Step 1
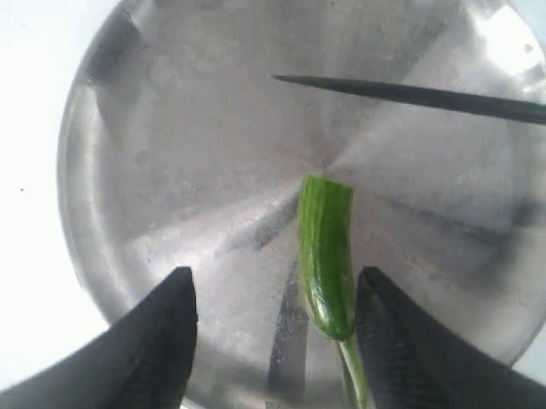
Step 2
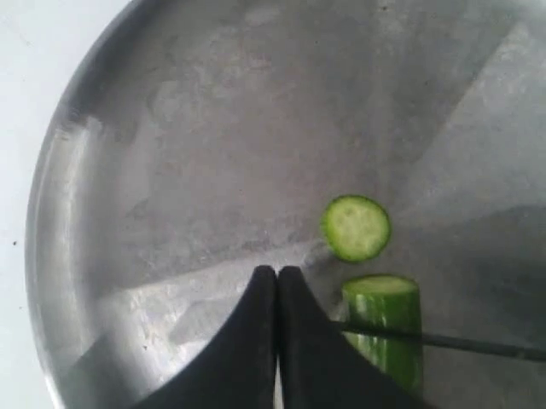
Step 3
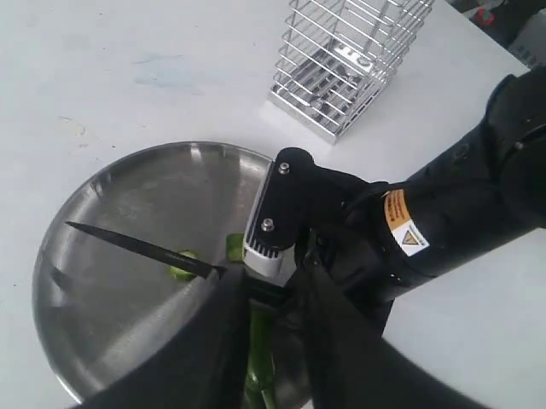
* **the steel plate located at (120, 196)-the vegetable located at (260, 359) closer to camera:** the vegetable
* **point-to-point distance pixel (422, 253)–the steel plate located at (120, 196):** 289 millimeters
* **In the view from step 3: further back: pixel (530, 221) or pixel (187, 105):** pixel (187, 105)
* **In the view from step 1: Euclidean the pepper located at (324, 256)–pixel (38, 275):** 146 millimeters
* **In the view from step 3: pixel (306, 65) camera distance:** 555 millimeters
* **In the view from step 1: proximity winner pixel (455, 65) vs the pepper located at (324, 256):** the pepper located at (324, 256)
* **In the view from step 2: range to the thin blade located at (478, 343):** 155 millimeters
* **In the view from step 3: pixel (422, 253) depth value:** 190 millimeters
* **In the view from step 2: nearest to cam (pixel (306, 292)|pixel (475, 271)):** pixel (306, 292)
